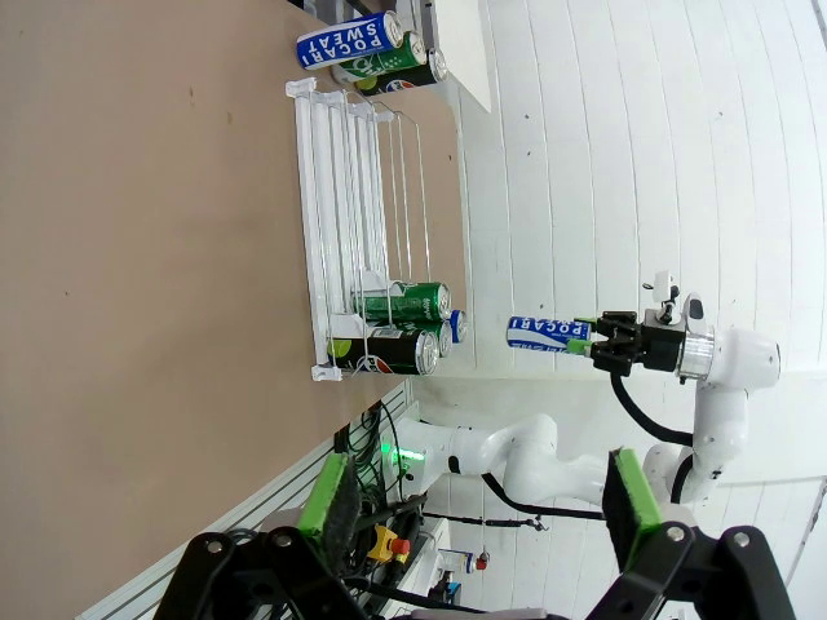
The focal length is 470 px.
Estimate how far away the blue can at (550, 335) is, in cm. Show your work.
Real span ≈ 12.8 cm
Endpoints: (507, 332), (588, 338)
Span in the image = √((588 − 507)² + (338 − 332)²) = 81 px
Distance from the camera = focal length × real span ÷ span in the image = 470 × 12.8 ÷ 81 = 74.3 cm
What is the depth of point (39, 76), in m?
0.233
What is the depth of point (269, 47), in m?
0.481
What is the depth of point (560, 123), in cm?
187.0
